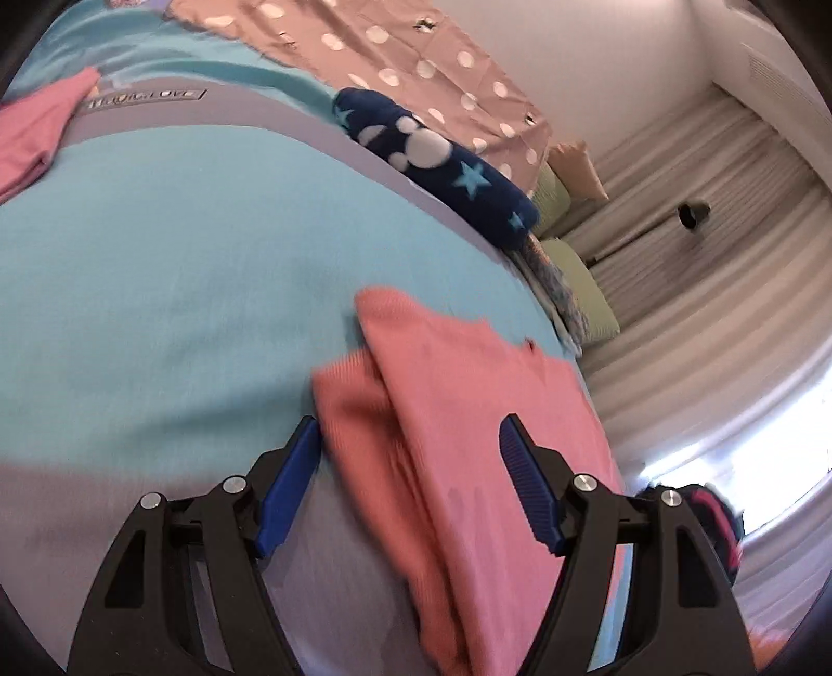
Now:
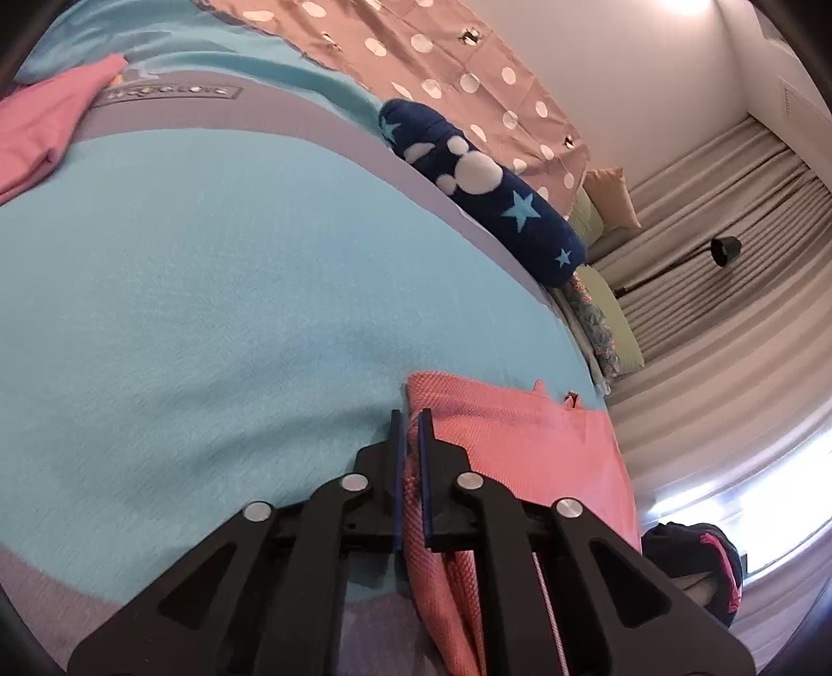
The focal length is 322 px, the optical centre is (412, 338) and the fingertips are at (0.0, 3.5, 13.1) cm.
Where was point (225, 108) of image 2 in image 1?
[193, 108]
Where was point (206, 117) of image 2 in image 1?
[177, 117]
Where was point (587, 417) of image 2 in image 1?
[547, 362]
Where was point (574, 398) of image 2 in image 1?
[531, 343]
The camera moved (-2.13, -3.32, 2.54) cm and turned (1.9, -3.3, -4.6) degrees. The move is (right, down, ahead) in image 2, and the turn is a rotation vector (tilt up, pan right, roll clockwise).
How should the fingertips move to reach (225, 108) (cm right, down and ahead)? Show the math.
Same point in image 1: (193, 108)
Lens distortion: too large to triangulate
Depth by eye ≈ 16.5 cm
Right of the camera ≈ -14.1 cm
Down from the camera ≈ -17.4 cm
From the fingertips = (right, down, depth) - fingertips = (-14.1, -17.4, 16.5) - (0.0, 3.5, 13.1) = (-14.1, -20.9, 3.4) cm
Is that point where the fingertips would close? no
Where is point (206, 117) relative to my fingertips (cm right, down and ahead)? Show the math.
Same point in image 1: (177, 117)
Lens distortion: too large to triangulate
Depth by eye ≈ 14.9 cm
Right of the camera ≈ -14.4 cm
Down from the camera ≈ -15.5 cm
From the fingertips = (right, down, depth) - fingertips = (-14.4, -15.5, 14.9) - (0.0, 3.5, 13.1) = (-14.4, -19.0, 1.8) cm
Is that point where the fingertips would close? no
